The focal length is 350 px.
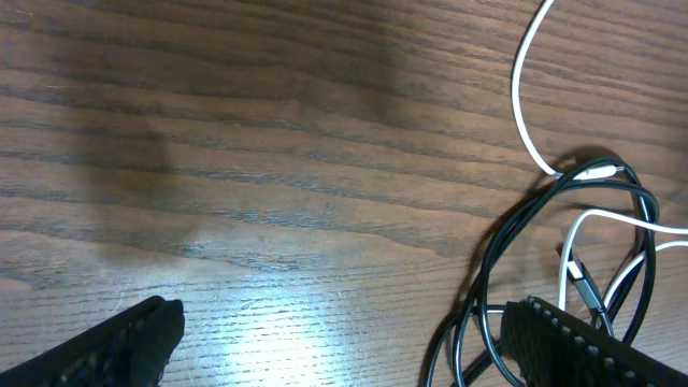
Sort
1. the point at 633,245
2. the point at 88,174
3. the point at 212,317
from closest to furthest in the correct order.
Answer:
the point at 88,174 → the point at 212,317 → the point at 633,245

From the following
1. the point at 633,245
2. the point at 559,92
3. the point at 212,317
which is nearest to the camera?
the point at 212,317

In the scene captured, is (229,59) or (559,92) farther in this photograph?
(559,92)

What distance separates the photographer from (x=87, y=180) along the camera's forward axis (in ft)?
0.389

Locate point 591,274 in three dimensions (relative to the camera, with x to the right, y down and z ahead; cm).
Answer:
(14.7, 4.9, 20.8)

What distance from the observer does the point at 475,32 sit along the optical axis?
0.505 feet

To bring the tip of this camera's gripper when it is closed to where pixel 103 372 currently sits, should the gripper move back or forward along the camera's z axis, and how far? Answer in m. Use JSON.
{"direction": "back", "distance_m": 0.026}

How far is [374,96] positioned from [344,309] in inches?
3.74

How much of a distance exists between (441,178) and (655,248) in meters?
0.163

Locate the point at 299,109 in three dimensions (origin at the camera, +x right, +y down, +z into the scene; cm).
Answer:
(-1.8, -3.3, 13.6)

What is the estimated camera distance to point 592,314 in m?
0.205

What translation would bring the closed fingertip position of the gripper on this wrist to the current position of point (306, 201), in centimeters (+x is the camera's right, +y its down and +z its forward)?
(-1.5, -3.1, 4.9)

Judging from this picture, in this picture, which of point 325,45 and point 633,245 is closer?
point 325,45

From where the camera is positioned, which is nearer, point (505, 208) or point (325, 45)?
point (325, 45)

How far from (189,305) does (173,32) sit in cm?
10.1

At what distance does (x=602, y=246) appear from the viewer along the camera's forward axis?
0.206 m

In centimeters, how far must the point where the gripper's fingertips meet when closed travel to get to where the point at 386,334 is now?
8.5

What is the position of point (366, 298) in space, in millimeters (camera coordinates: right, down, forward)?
(9, 48, 162)

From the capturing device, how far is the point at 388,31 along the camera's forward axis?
0.142 metres

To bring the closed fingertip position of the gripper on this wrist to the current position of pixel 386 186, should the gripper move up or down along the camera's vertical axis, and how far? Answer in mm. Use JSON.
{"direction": "up", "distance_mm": 37}

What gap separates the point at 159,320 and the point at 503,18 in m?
0.177

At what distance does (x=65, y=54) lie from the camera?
110mm

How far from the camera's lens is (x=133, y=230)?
4.96 inches

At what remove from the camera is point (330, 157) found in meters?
0.144

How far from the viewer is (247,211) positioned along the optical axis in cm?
13.7

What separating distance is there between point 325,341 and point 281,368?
22 millimetres

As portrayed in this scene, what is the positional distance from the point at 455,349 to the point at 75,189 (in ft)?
0.591
